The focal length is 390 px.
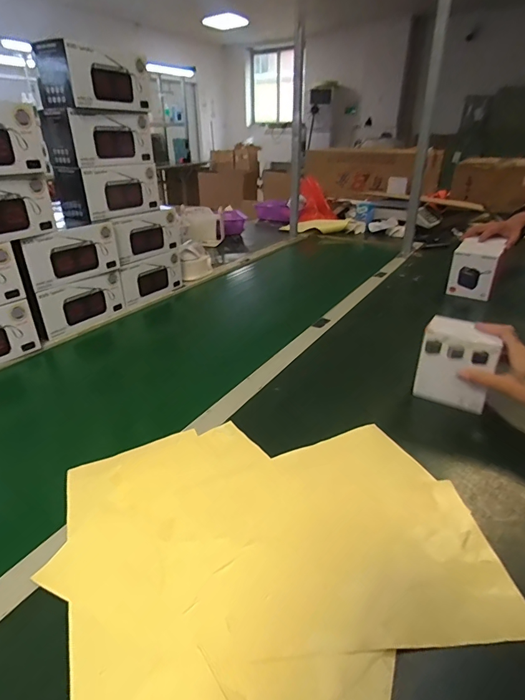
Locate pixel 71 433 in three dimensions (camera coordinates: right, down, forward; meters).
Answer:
(-0.433, 0.190, 0.892)

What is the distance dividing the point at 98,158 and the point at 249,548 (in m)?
0.806

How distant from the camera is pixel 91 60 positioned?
744mm

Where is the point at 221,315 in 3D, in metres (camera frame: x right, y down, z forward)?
(-0.148, -0.123, 1.403)

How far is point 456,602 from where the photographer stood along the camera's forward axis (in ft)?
1.137

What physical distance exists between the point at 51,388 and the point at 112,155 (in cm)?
51.5

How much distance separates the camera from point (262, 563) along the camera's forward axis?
371 millimetres

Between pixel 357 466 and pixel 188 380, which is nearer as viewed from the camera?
pixel 357 466

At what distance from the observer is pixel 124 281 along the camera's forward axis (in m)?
0.925

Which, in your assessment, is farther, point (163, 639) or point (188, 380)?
point (188, 380)

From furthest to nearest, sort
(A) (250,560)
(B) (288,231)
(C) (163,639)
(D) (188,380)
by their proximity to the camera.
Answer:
(B) (288,231), (D) (188,380), (A) (250,560), (C) (163,639)

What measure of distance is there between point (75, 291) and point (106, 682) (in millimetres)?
703

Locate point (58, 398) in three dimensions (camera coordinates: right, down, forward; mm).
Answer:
(-439, 105, 846)

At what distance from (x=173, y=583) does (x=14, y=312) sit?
590mm

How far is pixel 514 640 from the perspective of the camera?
320 millimetres

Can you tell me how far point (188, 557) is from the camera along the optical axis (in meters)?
0.378

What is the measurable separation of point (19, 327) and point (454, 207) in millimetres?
1896

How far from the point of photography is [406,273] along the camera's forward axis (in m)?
1.222

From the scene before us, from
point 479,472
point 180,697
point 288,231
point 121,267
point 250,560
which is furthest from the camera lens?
point 288,231

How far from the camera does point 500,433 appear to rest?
0.578 meters

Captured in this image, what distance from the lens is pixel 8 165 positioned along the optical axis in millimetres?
646

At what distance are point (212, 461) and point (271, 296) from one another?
136.1cm

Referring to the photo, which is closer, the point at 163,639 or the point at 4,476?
the point at 163,639
